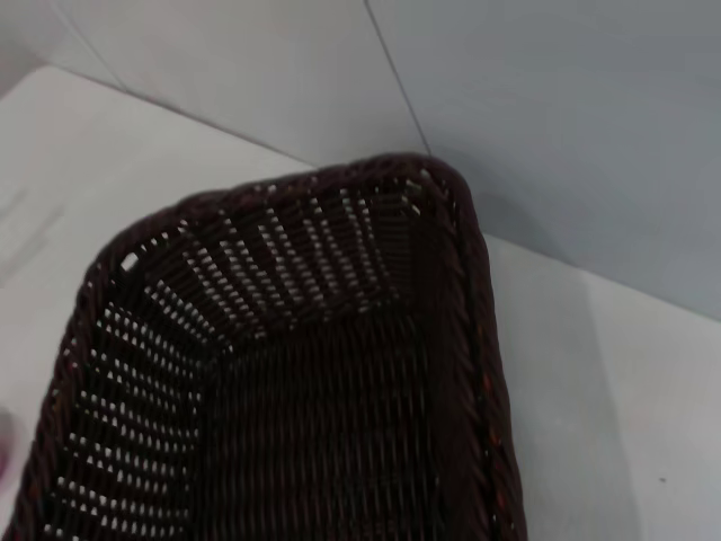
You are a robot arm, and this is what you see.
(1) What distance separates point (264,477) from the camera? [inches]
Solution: Maybe 16.1 in.
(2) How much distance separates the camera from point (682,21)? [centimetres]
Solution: 23.3 cm, roughly.
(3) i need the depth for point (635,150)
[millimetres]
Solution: 301 mm or so.
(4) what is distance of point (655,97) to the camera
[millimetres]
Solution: Looks like 268 mm.
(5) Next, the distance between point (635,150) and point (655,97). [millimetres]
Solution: They're about 36 mm apart.
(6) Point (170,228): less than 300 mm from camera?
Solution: nope
